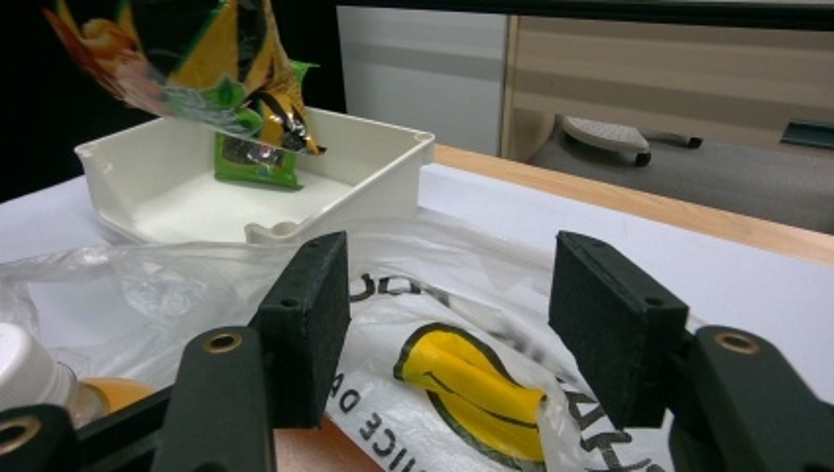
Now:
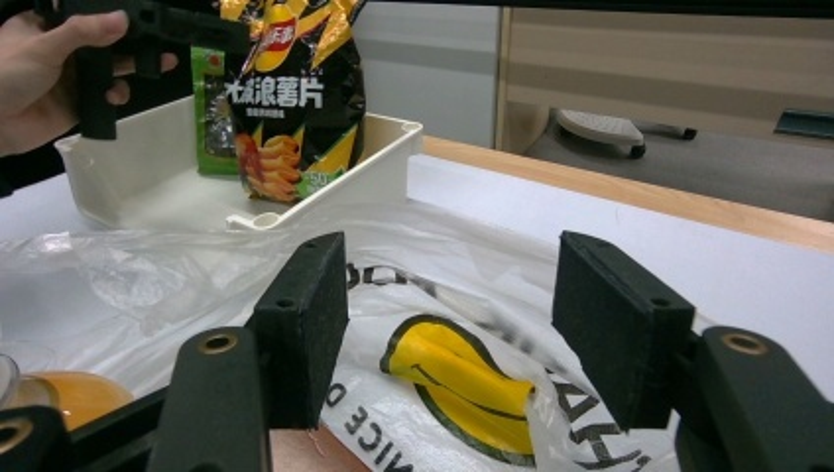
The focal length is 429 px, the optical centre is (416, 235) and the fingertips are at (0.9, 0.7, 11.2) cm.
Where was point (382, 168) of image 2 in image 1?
[395, 178]
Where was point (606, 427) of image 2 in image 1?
[616, 435]
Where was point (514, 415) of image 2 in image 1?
[526, 423]
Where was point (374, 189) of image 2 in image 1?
[388, 200]
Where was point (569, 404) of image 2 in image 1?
[579, 412]
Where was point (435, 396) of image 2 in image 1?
[447, 403]
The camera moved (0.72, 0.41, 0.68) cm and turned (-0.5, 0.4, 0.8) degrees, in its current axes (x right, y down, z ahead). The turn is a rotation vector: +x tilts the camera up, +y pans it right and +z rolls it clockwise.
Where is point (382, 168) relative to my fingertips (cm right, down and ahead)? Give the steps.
Match in image 1: (395, 178)
Lens distortion: small
Corrected for the turn = (395, 178) rotated by (0.5, -0.4, -0.8) degrees = (391, 174)
Shift in x = 391 − 382 = 9 px, too small to triangulate
Estimated depth ≈ 35.3 cm
Right of the camera = (x − centre x) × depth / focal length = (382 − 416) × 35.3 / 429 = -2.8 cm
Down from the camera = (y − centre y) × depth / focal length = (168 − 235) × 35.3 / 429 = -5.5 cm
Offset = (right, down, depth) − fingertips = (-2.8, -5.5, 35.3) − (0.9, 0.7, 11.2) = (-3.7, -6.2, 24.1) cm
Between the fingers? no
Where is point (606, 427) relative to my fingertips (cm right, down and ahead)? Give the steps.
Match in image 1: (616, 435)
Lens distortion: small
Corrected for the turn = (616, 435) rotated by (0.5, -0.4, -0.8) degrees = (614, 427)
Shift in x = 614 − 606 = 8 px, too small to triangulate
Estimated depth ≈ 18.7 cm
Right of the camera ≈ 8.4 cm
Down from the camera ≈ 8.5 cm
Offset = (right, down, depth) − fingertips = (8.4, 8.5, 18.7) − (0.9, 0.7, 11.2) = (7.5, 7.8, 7.5) cm
Between the fingers? no
